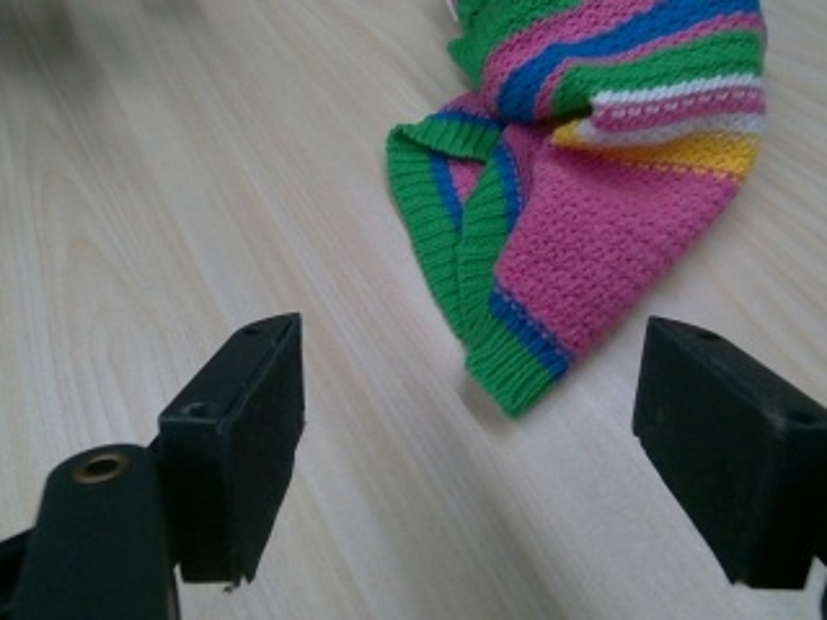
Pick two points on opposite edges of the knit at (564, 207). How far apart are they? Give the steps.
Physical size ≈ 10.9 cm
Endpoints: (399, 207), (724, 207)
Size in the image = 724 - 399 = 325 px
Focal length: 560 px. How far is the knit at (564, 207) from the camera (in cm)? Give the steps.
Depth = focal length * physical size / size in the image = 560 * 10.9 / 325 = 18.8 cm
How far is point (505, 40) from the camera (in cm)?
18.7
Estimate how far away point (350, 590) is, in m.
0.149
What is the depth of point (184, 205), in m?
0.221
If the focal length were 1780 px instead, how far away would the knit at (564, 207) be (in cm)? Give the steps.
Depth = focal length * physical size / size in the image = 1780 * 10.9 / 325 = 59.7 cm
